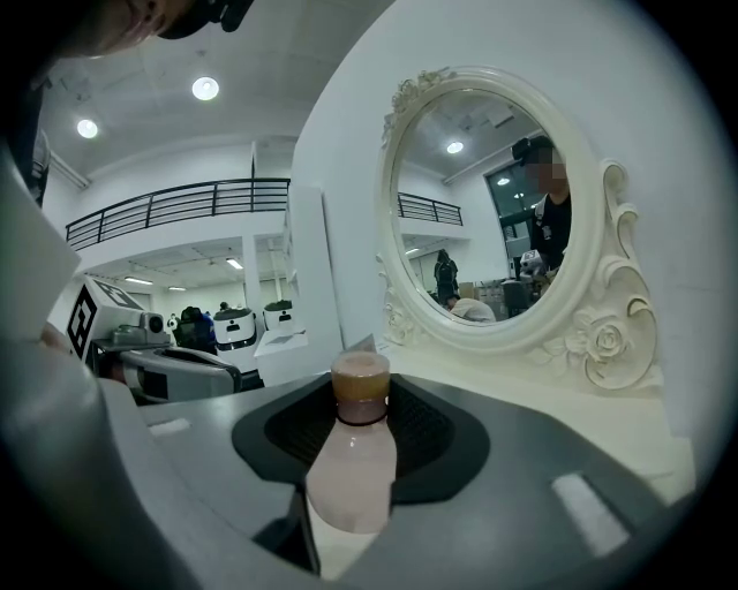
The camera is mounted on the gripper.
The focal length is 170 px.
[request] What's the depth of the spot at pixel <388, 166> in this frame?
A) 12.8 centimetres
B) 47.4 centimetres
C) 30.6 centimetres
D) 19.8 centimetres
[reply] B) 47.4 centimetres
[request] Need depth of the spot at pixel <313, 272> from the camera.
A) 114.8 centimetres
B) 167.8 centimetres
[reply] A) 114.8 centimetres
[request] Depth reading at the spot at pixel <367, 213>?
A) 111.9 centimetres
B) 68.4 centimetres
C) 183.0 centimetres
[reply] B) 68.4 centimetres
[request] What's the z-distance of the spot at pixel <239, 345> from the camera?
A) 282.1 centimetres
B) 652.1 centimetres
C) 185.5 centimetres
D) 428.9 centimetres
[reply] C) 185.5 centimetres
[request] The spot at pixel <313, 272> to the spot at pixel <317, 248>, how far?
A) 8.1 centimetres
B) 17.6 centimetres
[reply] B) 17.6 centimetres
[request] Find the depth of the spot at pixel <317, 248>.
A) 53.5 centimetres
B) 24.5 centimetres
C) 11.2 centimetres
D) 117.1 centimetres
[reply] D) 117.1 centimetres
